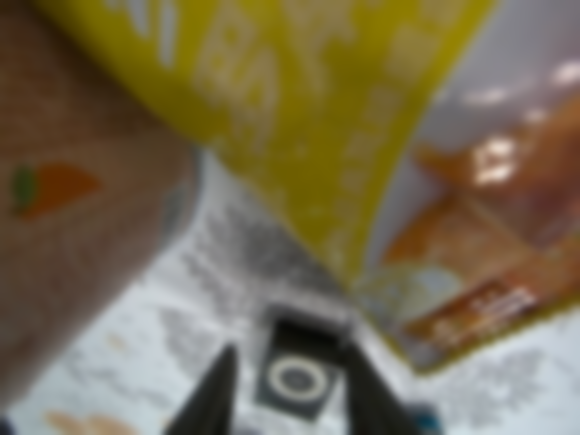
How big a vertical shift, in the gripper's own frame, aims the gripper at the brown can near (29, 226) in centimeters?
7.2 cm up
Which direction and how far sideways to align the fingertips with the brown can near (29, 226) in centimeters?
3.5 cm to the left
